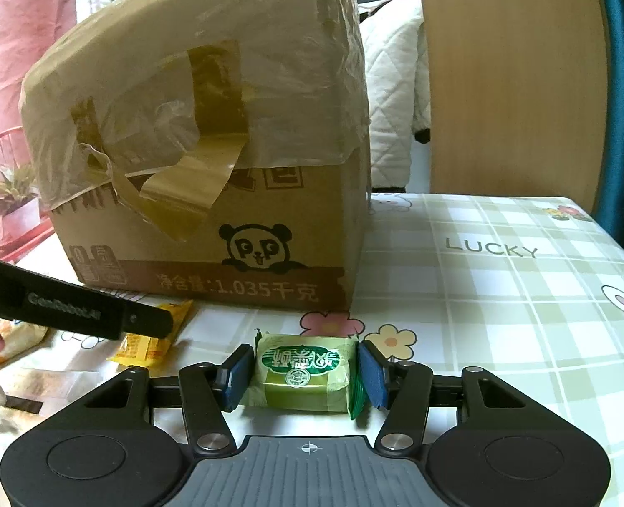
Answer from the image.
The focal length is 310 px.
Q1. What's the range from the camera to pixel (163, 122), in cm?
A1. About 15 centimetres from the camera.

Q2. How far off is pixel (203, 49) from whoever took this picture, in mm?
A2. About 128 millimetres from the camera.

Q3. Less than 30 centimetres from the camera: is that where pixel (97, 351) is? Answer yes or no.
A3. Yes

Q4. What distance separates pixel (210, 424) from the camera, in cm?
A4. 6 centimetres, roughly.

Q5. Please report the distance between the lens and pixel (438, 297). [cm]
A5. It's roughly 20 centimetres from the lens.

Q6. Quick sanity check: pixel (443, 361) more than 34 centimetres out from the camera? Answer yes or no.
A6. No

